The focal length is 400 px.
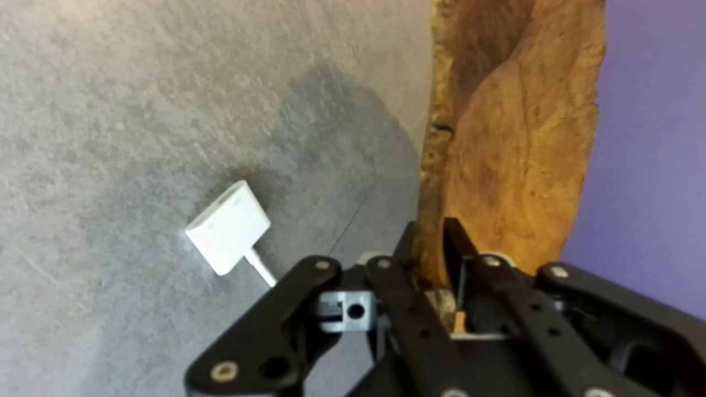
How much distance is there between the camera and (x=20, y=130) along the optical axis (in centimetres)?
12.4

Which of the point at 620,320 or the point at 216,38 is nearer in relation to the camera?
the point at 620,320

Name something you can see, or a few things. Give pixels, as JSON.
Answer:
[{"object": "plate", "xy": [519, 149]}]

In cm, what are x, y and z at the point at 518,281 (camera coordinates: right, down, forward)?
(4.7, 2.3, 11.5)

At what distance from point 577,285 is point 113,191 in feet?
0.510

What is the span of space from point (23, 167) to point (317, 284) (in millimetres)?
98

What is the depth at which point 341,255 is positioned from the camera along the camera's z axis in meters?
0.258

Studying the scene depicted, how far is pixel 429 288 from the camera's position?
105 millimetres

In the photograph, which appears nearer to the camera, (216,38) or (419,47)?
(216,38)

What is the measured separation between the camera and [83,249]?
138 mm

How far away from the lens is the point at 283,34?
0.220 m

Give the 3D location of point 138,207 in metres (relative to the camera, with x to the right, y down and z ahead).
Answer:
(-0.082, 0.003, 0.153)

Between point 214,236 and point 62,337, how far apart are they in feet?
0.202

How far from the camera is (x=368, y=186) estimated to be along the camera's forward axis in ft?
0.941

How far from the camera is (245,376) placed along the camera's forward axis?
0.273ft

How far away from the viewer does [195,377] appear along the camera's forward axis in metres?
0.081

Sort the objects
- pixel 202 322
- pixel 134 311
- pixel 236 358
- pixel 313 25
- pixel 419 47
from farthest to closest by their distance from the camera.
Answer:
pixel 419 47, pixel 313 25, pixel 202 322, pixel 134 311, pixel 236 358

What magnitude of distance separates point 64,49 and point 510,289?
0.518 ft
